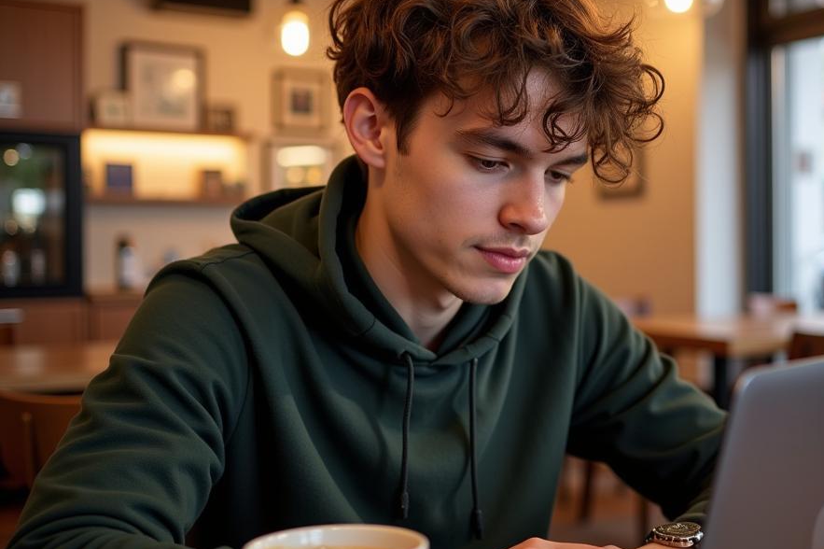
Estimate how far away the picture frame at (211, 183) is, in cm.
673.4
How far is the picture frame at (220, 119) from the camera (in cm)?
676.2
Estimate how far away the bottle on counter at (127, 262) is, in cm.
631.6
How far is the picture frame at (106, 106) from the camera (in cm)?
636.3
